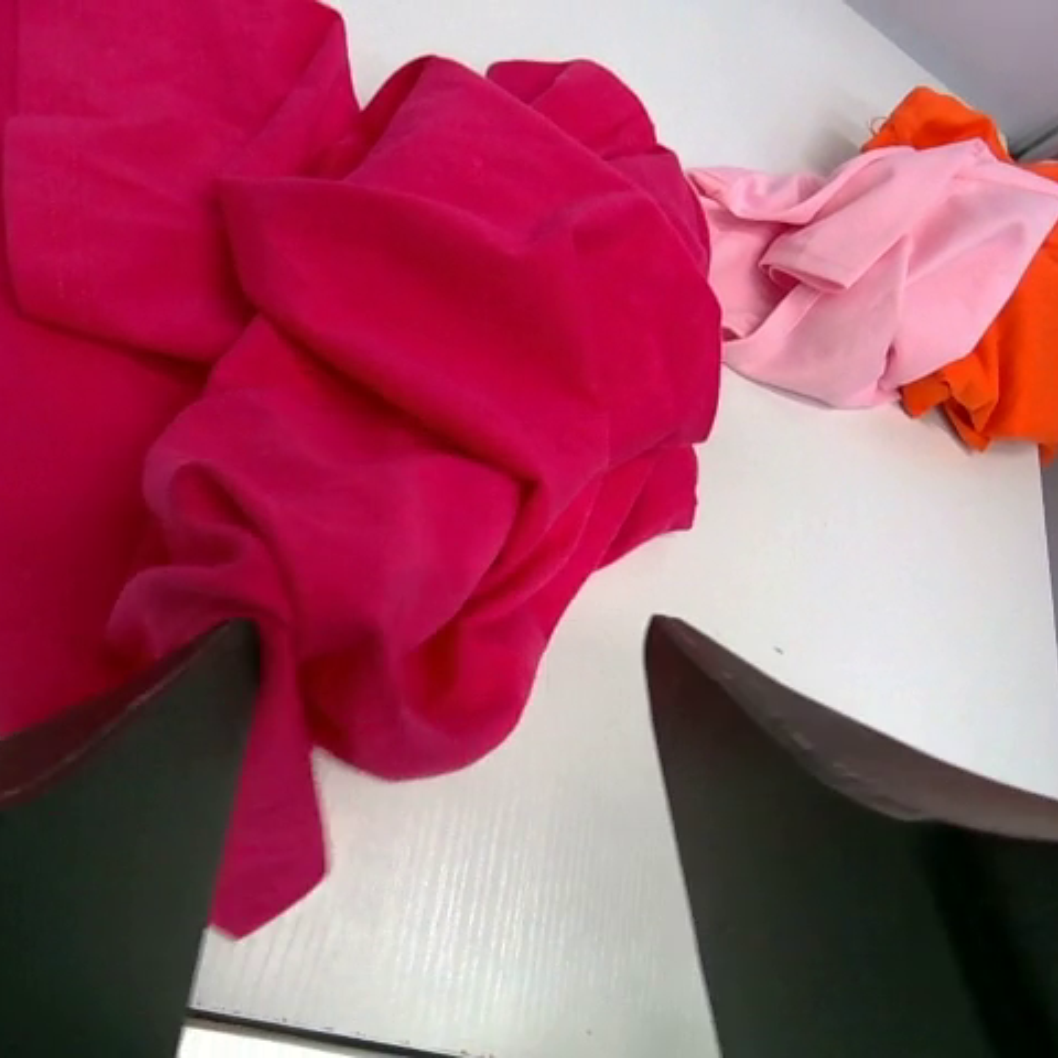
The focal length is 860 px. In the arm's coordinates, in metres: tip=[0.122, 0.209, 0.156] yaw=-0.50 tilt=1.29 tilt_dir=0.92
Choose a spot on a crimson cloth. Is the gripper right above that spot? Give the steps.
Crimson cloth: at (289, 358)
Going straight down, the gripper lands at: (251, 746)
Offset right in the image ≈ -0.011 m (as if seen from straight overhead; perspective puts the point's pixel right of the landing spot)
Offset up in the image ≈ 0.107 m
Image right, in the arm's axes = (cos(yaw), sin(yaw)) = (cos(-0.50), sin(-0.50)) = (0.878, -0.479)
Image up, in the arm's axes = (-sin(yaw), cos(yaw)) = (0.479, 0.878)
Move = offset right × image right + offset up × image up = -0.011 × (0.878, -0.479) + 0.107 × (0.479, 0.878) = (0.042, 0.099) m
Goal = tip + move = (0.122, 0.209) + (0.042, 0.099) = (0.164, 0.308) m
Length of the move = √(0.042² + 0.099²) = 0.108 m
Lined up (within 0.02 m)? 0.108 ≥ 0.02, so no
